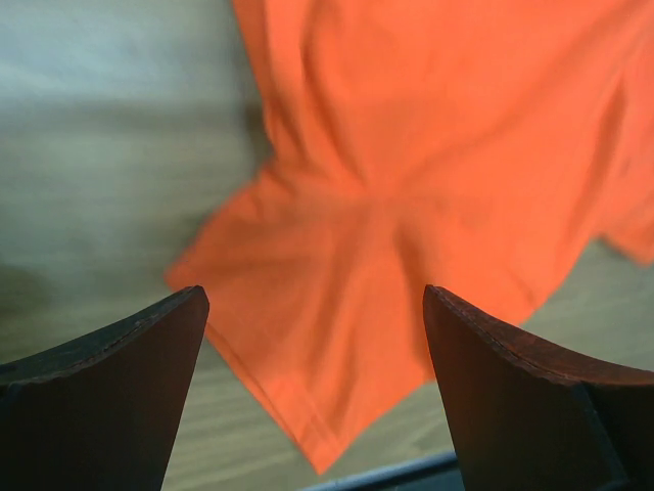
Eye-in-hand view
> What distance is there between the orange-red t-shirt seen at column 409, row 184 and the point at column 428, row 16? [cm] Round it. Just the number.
8
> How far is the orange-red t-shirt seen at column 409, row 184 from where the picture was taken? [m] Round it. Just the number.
0.21
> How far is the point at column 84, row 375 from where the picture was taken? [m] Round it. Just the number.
0.08
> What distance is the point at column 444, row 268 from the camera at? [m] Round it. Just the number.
0.23
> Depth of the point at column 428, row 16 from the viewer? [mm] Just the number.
182
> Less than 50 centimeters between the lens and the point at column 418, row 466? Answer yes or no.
Yes.
